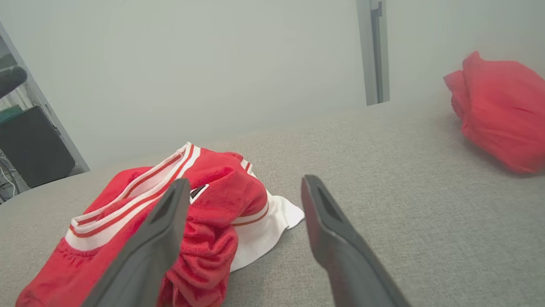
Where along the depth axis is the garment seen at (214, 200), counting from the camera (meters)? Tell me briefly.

The distance between the lens and the garment seen at (214, 200) is 0.191 m.

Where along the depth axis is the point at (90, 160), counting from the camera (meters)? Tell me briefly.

The distance between the lens and the point at (90, 160) is 0.901 m.

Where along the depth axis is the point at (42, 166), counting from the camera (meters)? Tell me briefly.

The distance between the lens and the point at (42, 166) is 1.444 m.

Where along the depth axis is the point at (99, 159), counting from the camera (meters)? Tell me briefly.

The distance between the lens and the point at (99, 159) is 0.900 m.

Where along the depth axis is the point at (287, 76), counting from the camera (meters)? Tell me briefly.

The distance between the lens and the point at (287, 76) is 0.769 m.

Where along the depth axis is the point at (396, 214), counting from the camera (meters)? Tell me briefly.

The distance between the lens and the point at (396, 214) is 0.259 m.

